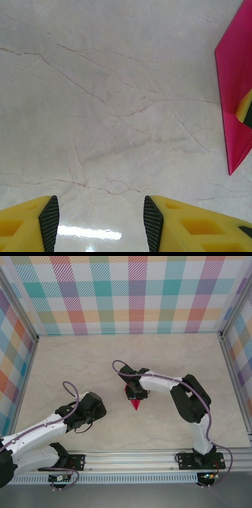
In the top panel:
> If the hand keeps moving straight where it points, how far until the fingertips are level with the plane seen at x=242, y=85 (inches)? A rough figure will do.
Estimated 6 inches.
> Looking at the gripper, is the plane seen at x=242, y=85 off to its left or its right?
Right, judging by the image.
